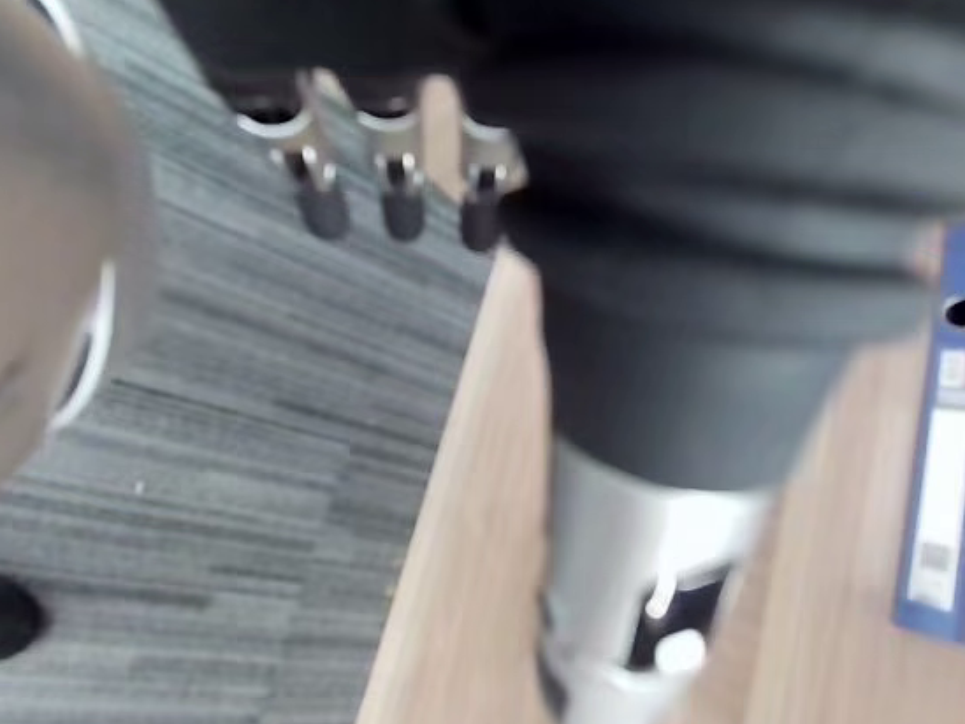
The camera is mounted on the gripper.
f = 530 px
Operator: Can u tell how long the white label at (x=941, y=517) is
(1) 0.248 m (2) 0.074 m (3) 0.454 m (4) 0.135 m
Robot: 4
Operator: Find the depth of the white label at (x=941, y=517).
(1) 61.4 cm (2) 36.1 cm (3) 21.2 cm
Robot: 2
